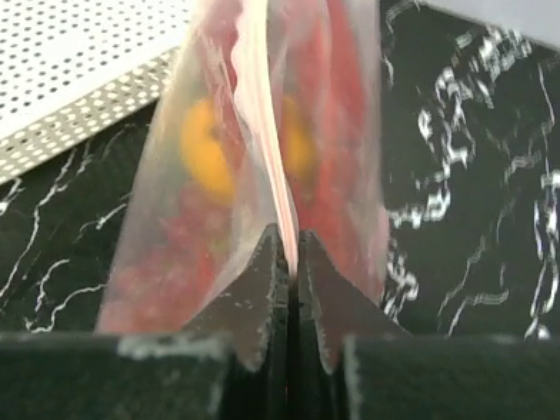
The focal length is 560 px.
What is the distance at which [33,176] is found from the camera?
17.54 inches

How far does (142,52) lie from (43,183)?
0.439 feet

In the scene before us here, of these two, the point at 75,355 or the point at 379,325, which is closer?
the point at 75,355

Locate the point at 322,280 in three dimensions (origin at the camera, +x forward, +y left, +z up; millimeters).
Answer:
(105, -8, -13)

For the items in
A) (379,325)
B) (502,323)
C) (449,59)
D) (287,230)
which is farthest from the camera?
(449,59)

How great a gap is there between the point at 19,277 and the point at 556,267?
39.9cm

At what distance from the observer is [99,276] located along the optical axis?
0.414 m

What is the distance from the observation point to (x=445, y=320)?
0.406 meters

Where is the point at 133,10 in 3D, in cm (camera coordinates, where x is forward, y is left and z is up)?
(50.9, 13.6, 18.5)

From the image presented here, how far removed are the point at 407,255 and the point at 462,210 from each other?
60mm

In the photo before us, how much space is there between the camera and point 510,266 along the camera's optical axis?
1.386ft

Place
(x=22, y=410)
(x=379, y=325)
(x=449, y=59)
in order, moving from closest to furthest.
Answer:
(x=22, y=410), (x=379, y=325), (x=449, y=59)

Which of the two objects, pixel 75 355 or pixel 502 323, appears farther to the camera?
pixel 502 323

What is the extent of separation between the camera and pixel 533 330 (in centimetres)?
40.3

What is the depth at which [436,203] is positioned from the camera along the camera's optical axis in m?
0.443

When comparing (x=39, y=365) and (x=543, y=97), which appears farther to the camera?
(x=543, y=97)

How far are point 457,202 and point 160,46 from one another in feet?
0.849

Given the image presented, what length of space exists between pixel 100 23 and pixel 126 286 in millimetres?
247

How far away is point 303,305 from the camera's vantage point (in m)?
0.094

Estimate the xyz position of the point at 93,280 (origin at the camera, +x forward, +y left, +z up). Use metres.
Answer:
(0.414, 0.134, -0.050)

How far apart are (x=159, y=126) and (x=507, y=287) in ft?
0.994

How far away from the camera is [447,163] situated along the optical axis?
1.501 ft

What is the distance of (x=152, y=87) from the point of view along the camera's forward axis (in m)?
0.452
